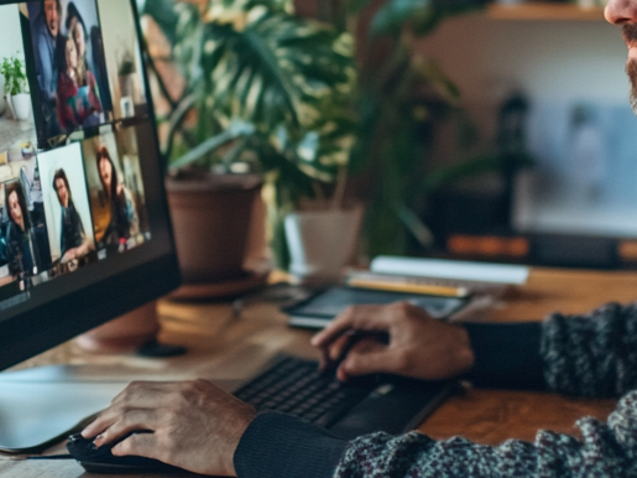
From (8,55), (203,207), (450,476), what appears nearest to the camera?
(450,476)

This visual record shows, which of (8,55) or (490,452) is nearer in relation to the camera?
(490,452)

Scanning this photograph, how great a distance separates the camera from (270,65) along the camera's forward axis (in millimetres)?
2001

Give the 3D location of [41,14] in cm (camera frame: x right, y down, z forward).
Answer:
(-27, -22, 136)

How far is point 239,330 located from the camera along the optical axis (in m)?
1.70

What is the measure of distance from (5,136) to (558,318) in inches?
24.4

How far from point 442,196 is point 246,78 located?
4.96 ft

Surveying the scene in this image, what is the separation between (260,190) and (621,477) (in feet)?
3.27

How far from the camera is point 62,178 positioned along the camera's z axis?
1376mm

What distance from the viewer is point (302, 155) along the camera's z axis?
2120mm

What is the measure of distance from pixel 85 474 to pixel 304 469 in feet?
0.61

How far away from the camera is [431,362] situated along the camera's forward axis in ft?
4.81

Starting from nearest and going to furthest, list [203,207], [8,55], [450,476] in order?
[450,476] → [8,55] → [203,207]

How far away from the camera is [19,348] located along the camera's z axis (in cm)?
131

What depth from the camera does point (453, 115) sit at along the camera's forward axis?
11.6 feet

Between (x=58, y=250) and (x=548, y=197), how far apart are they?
230 cm

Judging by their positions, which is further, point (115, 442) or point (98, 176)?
point (98, 176)

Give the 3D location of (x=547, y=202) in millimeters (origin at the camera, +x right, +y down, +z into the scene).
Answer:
(582, -93, 3503)

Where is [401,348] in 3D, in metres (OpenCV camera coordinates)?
(0.09, 0.11, 1.47)

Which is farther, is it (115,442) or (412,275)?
(412,275)

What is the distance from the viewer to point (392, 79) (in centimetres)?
325

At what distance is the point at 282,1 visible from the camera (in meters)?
2.12

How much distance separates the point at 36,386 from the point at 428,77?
1.69 metres
